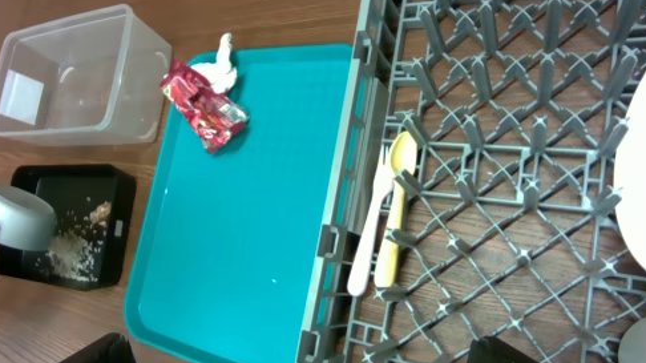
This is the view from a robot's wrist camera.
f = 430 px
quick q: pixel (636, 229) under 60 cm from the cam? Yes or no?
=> yes
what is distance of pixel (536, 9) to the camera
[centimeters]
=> 44.3
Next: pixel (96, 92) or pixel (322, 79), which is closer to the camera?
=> pixel (322, 79)
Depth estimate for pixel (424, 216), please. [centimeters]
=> 44.7
